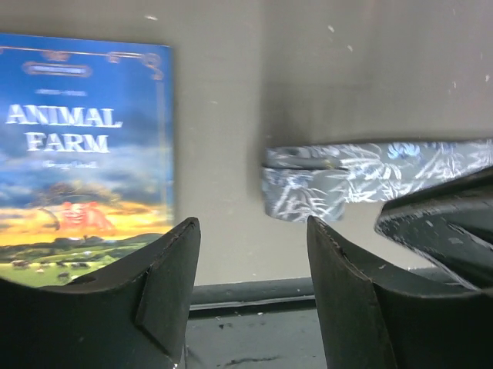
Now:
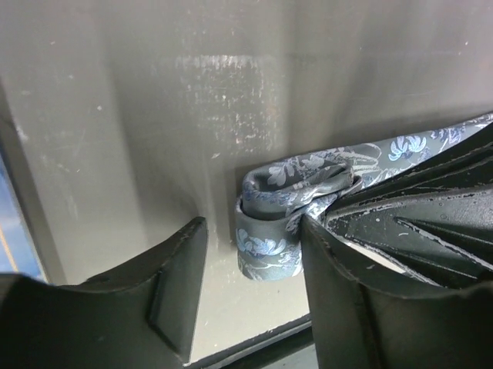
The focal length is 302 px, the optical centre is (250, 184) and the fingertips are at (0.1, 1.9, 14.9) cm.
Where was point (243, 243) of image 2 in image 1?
[268, 193]
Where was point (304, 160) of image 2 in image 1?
[324, 148]
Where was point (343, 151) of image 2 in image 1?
[352, 146]
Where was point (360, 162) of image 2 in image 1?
[366, 156]
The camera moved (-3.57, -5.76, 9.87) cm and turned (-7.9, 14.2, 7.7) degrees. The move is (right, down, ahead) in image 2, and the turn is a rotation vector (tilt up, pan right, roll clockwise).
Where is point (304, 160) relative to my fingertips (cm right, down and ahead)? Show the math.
Match in image 1: (324, 148)
Lens distortion: small
Corrected for the turn = (324, 148) rotated by (7.9, -14.2, -7.7) degrees = (241, 102)
Parallax in x = 241 − 304 = -63 px
Pixels from centre = 241 − 250 = -9 px
Depth = (focal length × move right − pixels from centre × move ahead) / parallax = (302 × (-3.57) − (-9) × 9.87) / (-63) = (-1078.14 − (-88.83)) / (-63) = -989.31 / (-63) = 15.7 cm
Right of the camera = (x − centre x) × depth / focal length = (304 − 250) × 15.7 / 302 = 2.8 cm
Down from the camera = (y − centre y) × depth / focal length = (160 − 184) × 15.7 / 302 = -1.2 cm
Offset = (right, down, depth) − fingertips = (2.8, -1.2, 15.7) − (0.1, 1.9, 14.9) = (2.7, -3.1, 0.8) cm
Between the fingers? no
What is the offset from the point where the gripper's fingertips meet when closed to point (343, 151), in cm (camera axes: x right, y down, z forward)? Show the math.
Match in image 1: (352, 146)
Lens distortion: small
Corrected for the turn = (352, 146) rotated by (7.9, -14.2, -7.7) degrees = (267, 97)
Parallax in x = 267 − 343 = -76 px
Pixels from centre = 267 − 250 = 17 px
Depth = (focal length × move right − pixels from centre × move ahead) / parallax = (302 × (-3.57) − 17 × 9.87) / (-76) = (-1078.14 − 167.79) / (-76) = -1245.93 / (-76) = 16.4 cm
Right of the camera = (x − centre x) × depth / focal length = (343 − 250) × 16.4 / 302 = 5.1 cm
Down from the camera = (y − centre y) × depth / focal length = (151 − 184) × 16.4 / 302 = -1.8 cm
Offset = (right, down, depth) − fingertips = (5.1, -1.8, 16.4) − (0.1, 1.9, 14.9) = (5.0, -3.7, 1.5) cm
Between the fingers? no
